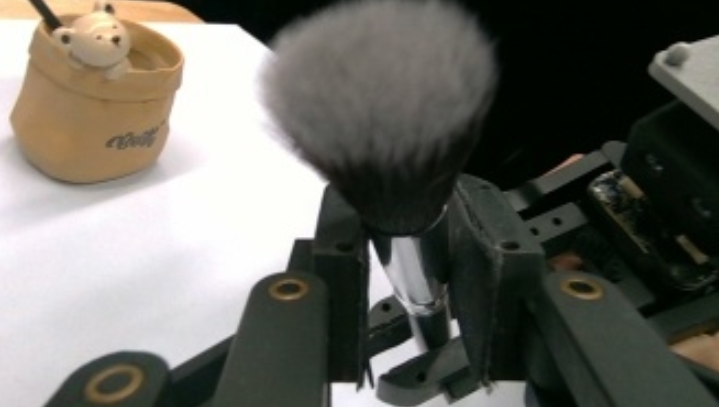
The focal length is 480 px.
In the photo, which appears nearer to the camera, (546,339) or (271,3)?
(546,339)

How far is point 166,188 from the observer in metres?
0.311

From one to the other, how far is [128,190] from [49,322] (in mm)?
102

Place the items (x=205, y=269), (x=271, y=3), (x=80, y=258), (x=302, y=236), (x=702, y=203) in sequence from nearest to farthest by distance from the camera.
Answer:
(x=702, y=203) < (x=80, y=258) < (x=205, y=269) < (x=302, y=236) < (x=271, y=3)

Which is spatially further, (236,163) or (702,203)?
(236,163)

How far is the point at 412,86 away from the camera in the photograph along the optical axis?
0.223ft

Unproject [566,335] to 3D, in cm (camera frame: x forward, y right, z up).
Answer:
(6.3, 2.7, -1.7)

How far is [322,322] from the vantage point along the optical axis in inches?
2.58

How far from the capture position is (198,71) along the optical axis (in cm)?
45.9

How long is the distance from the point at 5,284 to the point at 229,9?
44.41 inches

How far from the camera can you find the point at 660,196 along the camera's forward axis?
0.506 ft

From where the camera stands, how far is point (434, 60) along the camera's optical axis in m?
0.069

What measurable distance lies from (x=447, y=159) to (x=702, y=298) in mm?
128

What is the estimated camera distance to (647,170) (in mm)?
152

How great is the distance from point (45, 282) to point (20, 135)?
96 millimetres

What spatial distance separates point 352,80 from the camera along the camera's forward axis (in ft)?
0.228

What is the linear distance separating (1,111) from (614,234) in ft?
1.148

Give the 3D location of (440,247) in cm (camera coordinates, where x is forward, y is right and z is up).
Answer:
(9.0, 1.5, -0.8)

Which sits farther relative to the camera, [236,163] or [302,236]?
[236,163]

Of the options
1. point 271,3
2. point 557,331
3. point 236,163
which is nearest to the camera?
point 557,331

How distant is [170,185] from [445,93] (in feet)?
0.921

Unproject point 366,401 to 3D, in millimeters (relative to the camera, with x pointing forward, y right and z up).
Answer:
(252, 3, -103)

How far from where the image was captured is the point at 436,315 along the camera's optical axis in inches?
4.66
